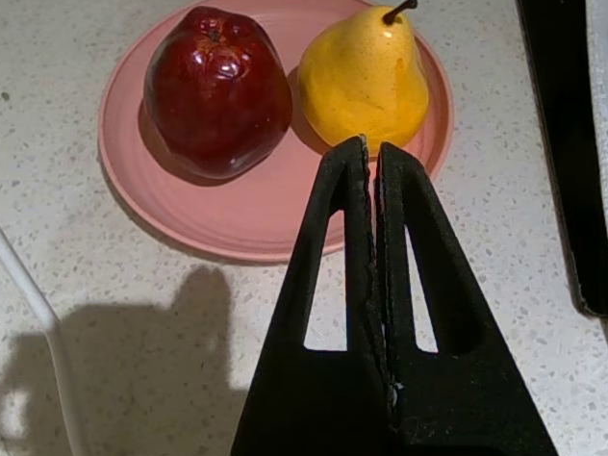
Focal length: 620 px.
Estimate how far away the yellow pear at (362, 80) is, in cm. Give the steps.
Real size ≈ 6.1 cm
Edge pixels: (297, 90), (425, 71)
Size in the image = √((425 - 297)² + (90 - 71)²) = 129 px
Distance = focal length × real size / size in the image = 620 × 6.1 / 129 = 29.3 cm
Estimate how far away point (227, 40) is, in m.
0.259
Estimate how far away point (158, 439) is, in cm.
25.2
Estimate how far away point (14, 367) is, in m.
0.266
